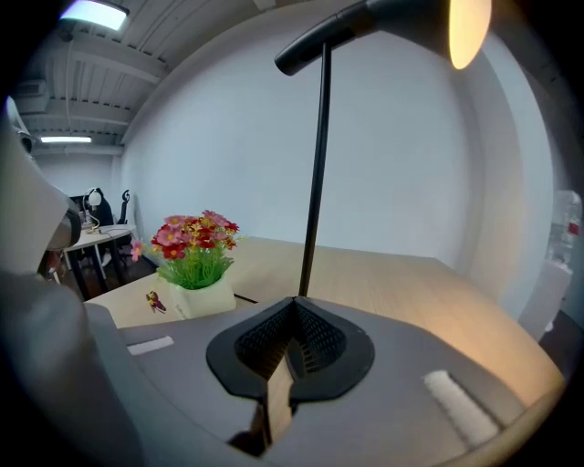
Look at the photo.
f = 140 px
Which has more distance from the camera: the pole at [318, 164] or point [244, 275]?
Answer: Point [244, 275]
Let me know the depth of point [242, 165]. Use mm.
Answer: Roughly 699 mm
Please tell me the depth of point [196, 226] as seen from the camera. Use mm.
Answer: Roughly 163 mm
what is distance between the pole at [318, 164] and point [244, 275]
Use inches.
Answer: Roughly 13.2 in
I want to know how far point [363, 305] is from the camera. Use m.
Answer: Roughly 0.249 m
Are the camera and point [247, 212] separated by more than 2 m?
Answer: No
